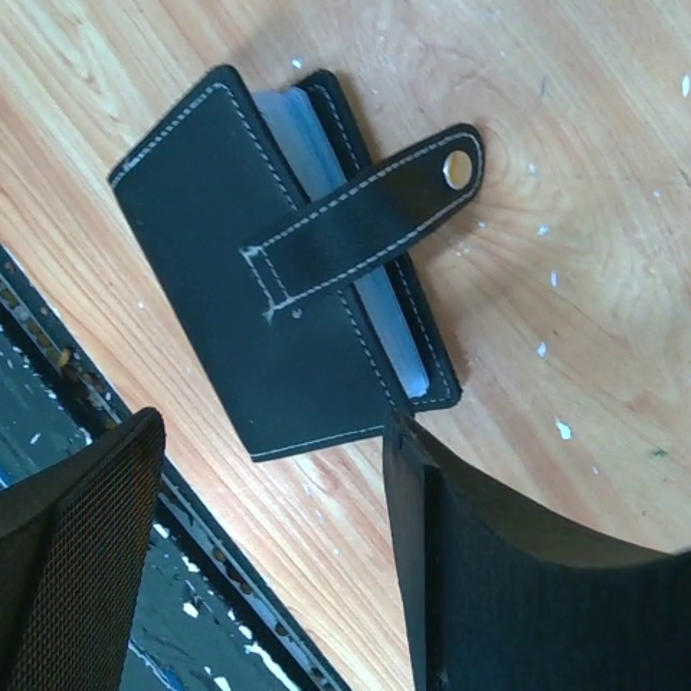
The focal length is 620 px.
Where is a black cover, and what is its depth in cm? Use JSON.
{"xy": [259, 251], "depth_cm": 16.6}
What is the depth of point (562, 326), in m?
0.174
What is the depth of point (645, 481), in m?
0.180
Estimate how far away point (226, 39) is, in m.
0.183
